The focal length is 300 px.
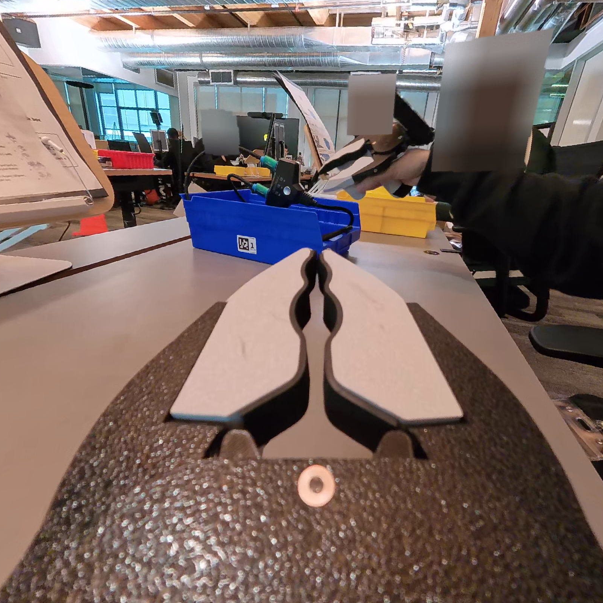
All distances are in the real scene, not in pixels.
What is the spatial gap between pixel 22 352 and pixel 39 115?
331mm

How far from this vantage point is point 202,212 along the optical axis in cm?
54.8

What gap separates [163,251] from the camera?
57.0 centimetres

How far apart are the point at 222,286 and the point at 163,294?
7.5cm

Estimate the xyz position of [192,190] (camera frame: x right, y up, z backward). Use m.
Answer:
(-1.221, 1.273, -3.402)

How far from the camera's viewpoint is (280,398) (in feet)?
0.228

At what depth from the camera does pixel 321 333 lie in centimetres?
32.9

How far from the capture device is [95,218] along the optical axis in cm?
317.1

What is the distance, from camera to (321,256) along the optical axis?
11.8 cm

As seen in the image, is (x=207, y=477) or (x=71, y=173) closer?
(x=207, y=477)

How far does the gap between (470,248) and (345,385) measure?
118.2 cm

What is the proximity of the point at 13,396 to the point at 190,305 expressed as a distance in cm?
17.1

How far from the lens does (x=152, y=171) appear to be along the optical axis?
2059mm

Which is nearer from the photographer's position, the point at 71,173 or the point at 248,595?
the point at 248,595

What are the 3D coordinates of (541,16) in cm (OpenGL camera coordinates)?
(254.9, 302.9, -282.9)

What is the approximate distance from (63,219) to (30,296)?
0.335ft

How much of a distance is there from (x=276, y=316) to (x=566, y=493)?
0.071 meters

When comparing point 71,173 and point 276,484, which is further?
point 71,173

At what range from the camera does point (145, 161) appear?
7.000ft

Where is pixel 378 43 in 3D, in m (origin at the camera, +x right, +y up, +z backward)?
(1.208, 4.072, -4.389)

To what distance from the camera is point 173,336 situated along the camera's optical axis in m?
0.314
